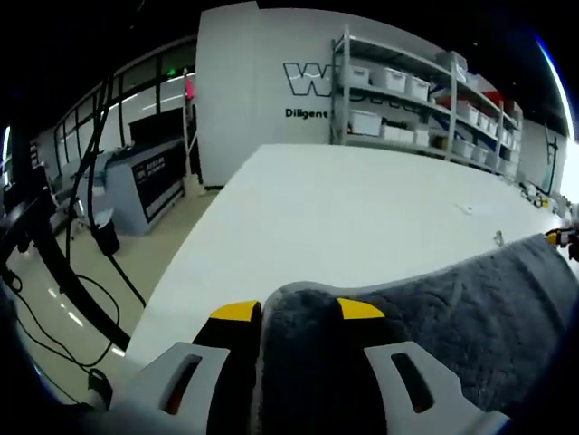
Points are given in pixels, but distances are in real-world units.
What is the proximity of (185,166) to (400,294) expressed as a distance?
8.220 feet

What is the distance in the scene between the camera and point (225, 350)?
0.060 metres

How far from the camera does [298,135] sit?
230.3 centimetres

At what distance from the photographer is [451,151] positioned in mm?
2012

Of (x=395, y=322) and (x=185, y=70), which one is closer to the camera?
(x=395, y=322)

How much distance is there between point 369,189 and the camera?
1.114 feet

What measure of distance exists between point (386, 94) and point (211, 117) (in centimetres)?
213.7

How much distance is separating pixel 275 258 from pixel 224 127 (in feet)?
7.891

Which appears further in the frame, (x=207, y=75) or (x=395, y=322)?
(x=207, y=75)

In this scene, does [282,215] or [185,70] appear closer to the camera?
[282,215]

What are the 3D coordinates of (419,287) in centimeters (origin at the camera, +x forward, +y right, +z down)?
(12.8, 10.7, 5.9)

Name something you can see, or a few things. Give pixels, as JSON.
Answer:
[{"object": "grey towel", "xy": [452, 299]}]

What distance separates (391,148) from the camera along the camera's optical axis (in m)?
2.326

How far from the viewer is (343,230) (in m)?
0.221

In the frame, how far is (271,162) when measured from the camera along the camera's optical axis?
19.76 inches

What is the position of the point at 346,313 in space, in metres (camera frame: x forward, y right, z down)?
(0.090, 0.028, 0.051)

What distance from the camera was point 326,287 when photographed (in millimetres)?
147

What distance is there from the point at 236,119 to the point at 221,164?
0.629 meters
